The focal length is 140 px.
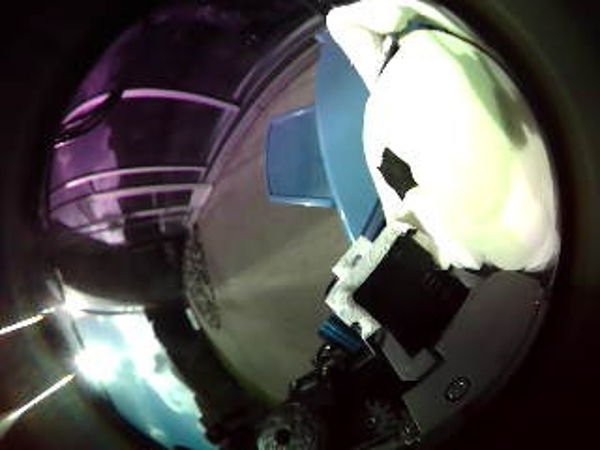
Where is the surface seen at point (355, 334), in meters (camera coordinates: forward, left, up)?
(0.307, -0.154, -0.306)

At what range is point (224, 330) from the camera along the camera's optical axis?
4162 mm

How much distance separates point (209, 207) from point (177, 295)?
5219 millimetres

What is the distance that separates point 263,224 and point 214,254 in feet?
6.800

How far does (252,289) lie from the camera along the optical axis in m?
2.084

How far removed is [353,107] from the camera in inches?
7.32

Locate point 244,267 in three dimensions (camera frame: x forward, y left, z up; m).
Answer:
(2.072, 0.834, -0.695)

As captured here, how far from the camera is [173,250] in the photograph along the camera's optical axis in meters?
4.135

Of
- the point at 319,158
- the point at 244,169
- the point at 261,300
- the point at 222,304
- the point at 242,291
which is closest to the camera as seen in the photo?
the point at 319,158

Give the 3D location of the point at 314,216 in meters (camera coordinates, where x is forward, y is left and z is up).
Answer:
(1.173, -0.128, 0.048)

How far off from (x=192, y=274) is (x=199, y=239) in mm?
2122

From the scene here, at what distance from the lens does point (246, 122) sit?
52.20 inches

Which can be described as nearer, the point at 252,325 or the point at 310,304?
the point at 310,304

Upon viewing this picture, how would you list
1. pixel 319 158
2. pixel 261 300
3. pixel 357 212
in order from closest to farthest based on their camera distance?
pixel 357 212 → pixel 319 158 → pixel 261 300

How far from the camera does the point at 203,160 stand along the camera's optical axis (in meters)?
1.776

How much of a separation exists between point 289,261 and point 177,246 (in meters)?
5.232

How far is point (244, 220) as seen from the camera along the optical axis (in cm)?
182.5

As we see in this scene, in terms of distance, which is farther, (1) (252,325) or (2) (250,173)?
(1) (252,325)

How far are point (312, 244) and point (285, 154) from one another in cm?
80.6

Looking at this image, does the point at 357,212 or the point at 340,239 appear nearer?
the point at 357,212

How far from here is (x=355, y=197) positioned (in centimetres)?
22.0

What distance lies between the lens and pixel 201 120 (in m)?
1.162

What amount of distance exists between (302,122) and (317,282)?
1.241 m
